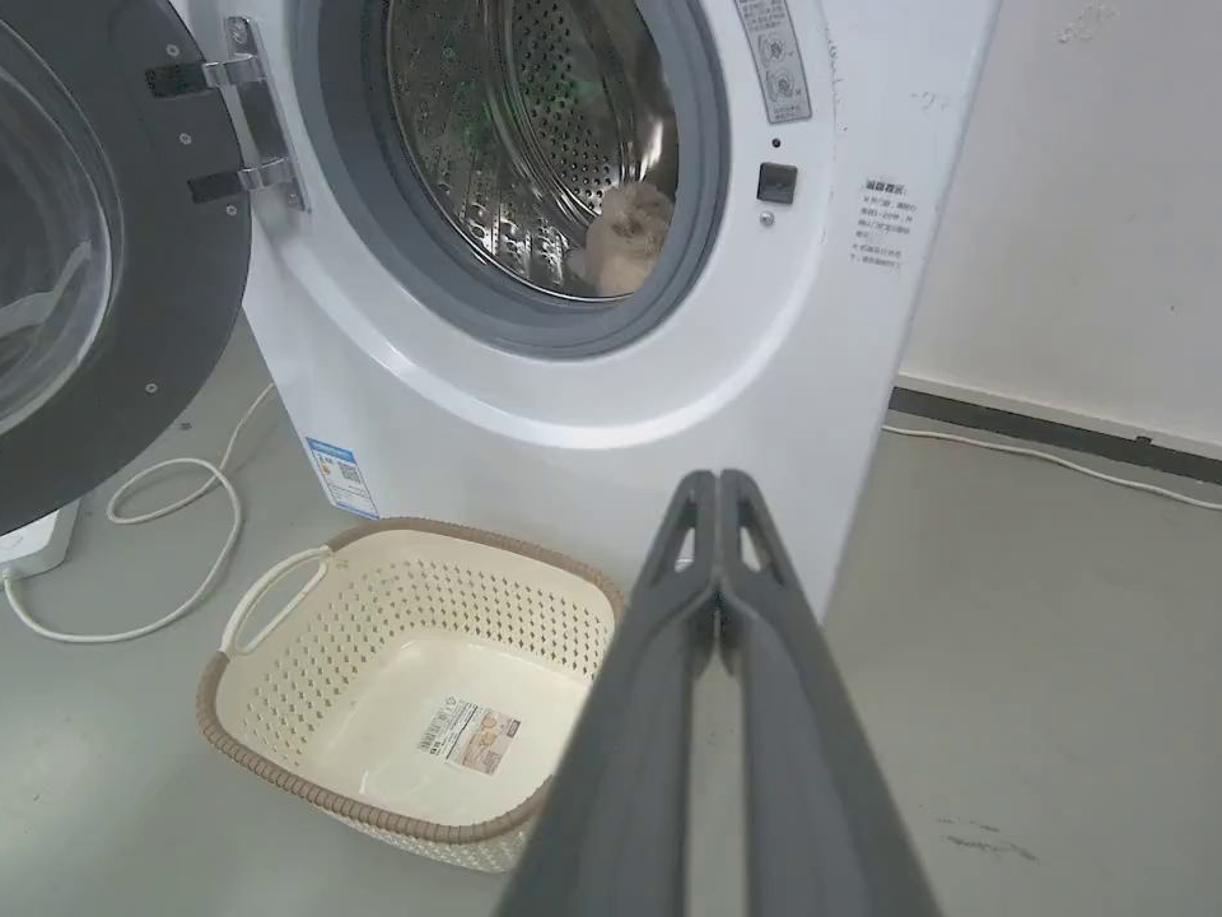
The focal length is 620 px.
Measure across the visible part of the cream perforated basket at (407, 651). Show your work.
True span ≈ 25.6 cm
Edges: (338, 819), (460, 526)
Apparent span = √((460 − 338)² + (819 − 526)²) = 317 px
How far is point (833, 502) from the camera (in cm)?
48.5
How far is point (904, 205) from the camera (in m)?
0.341
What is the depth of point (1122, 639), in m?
0.706
